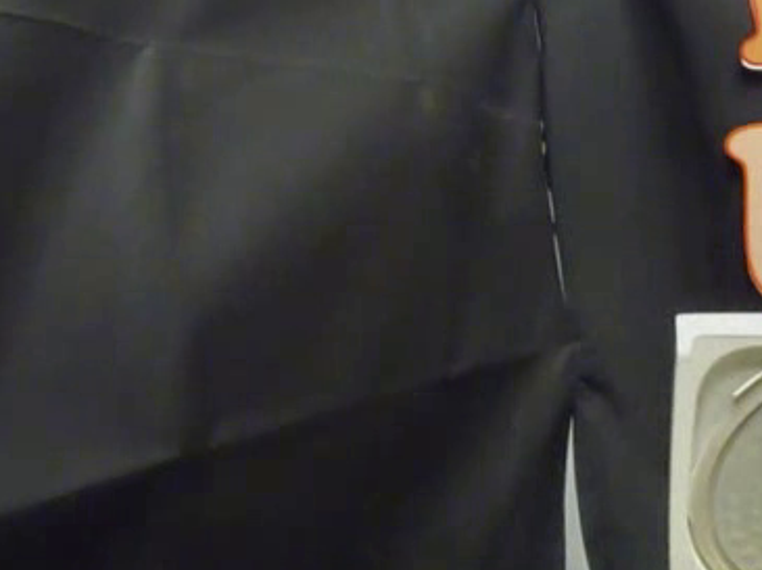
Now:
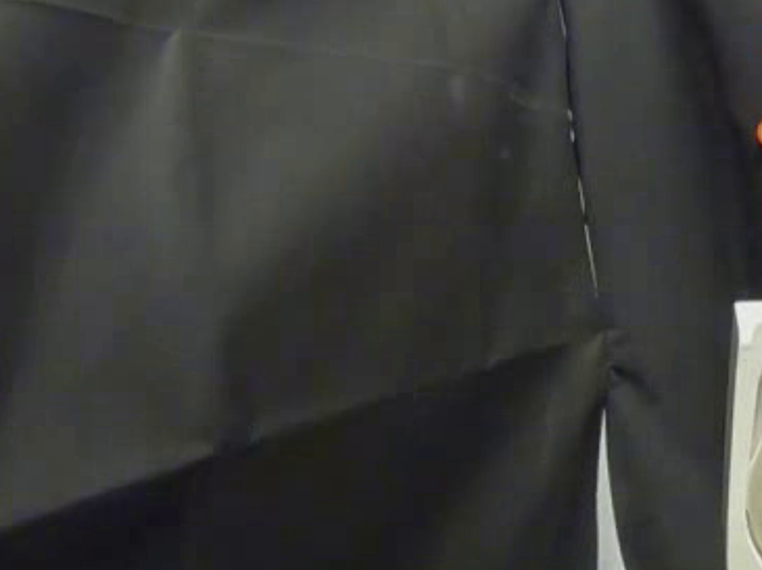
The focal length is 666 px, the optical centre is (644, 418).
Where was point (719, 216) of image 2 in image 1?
[686, 227]
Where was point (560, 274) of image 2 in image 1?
[527, 284]
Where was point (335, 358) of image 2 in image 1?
[299, 365]
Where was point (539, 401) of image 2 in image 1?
[506, 410]
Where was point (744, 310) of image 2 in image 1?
[684, 321]
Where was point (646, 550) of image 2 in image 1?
[610, 558]
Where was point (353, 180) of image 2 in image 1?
[321, 191]
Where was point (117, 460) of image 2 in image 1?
[87, 463]
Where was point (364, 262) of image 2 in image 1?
[329, 271]
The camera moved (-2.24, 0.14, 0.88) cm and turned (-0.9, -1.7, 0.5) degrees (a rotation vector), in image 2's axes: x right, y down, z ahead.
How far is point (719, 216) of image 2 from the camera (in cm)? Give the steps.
Match in image 1: (686, 227)
Lens distortion: too large to triangulate
Depth by eye ≈ 94.1 cm
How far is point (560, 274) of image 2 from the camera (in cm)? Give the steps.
Match in image 1: (527, 284)
Lens distortion: too large to triangulate
Depth by eye ≈ 92.8 cm
